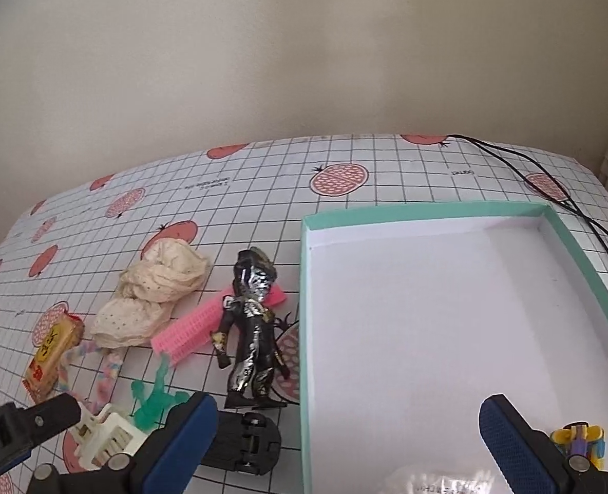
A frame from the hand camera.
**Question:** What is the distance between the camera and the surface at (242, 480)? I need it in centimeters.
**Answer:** 14.8

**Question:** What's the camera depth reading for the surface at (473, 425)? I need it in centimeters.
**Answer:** 14.4

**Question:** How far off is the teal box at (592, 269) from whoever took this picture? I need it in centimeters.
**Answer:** 17.3

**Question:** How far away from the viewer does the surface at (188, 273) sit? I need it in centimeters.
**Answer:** 25.2

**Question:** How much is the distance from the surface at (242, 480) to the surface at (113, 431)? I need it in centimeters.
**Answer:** 9.2

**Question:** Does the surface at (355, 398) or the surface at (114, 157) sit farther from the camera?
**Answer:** surface at (114, 157)

